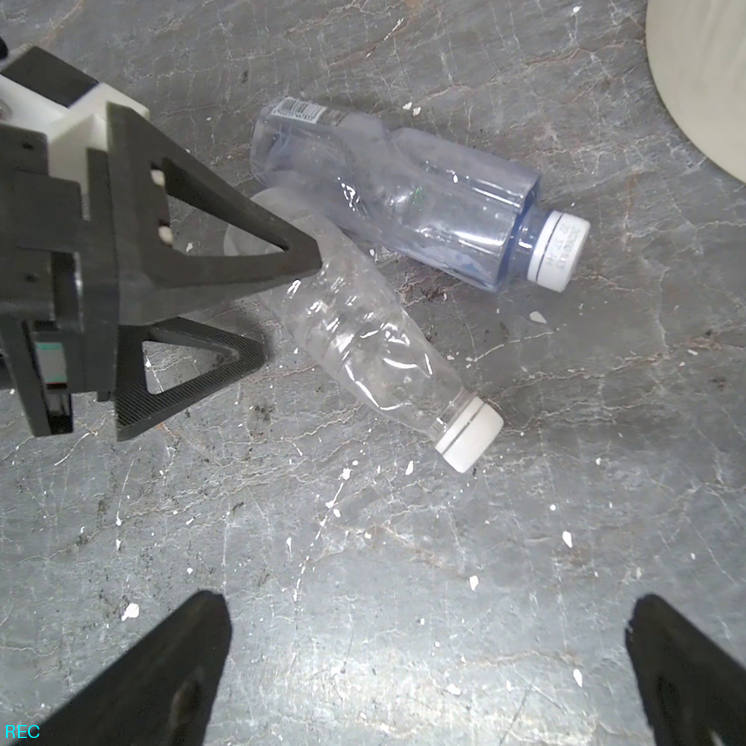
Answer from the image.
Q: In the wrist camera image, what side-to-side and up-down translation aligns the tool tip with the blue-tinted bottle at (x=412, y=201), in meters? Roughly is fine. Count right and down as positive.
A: [0.00, -0.07]
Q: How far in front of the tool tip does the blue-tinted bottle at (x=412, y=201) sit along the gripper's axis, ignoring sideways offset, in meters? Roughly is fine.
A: 0.14
